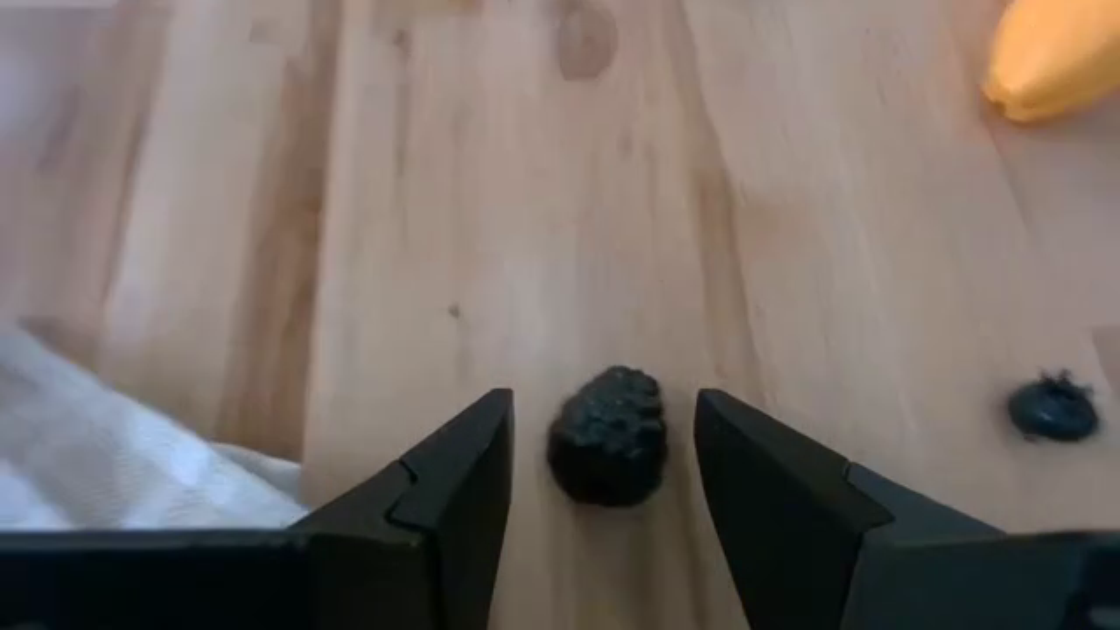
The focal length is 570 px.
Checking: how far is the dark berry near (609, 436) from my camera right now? That's 10.6 cm.
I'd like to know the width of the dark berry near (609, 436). About 2.3 cm across.
